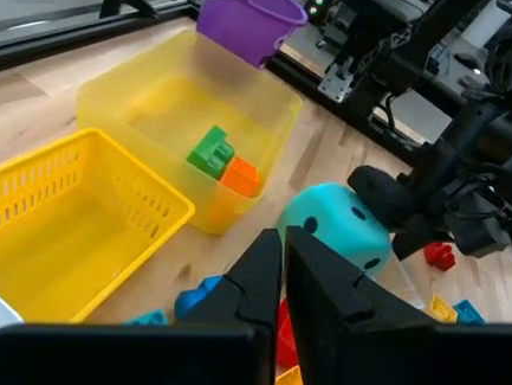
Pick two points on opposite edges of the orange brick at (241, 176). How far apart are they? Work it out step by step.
True size ≈ 3.2 cm
Opposite edges: (227, 168), (257, 186)
Size in pixels = √((257 − 227)² + (186 − 168)²) = 35 px
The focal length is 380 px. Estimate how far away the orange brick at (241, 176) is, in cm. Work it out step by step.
Distance from the camera = focal length × true size ÷ size in pixels = 380 × 3.2 ÷ 35 = 34.7 cm
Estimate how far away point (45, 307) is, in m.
0.260
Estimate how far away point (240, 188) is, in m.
0.358
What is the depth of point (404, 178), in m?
0.412
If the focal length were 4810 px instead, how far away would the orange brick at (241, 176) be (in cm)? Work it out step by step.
Distance from the camera = focal length × true size ÷ size in pixels = 4810 × 3.2 ÷ 35 = 439.8 cm
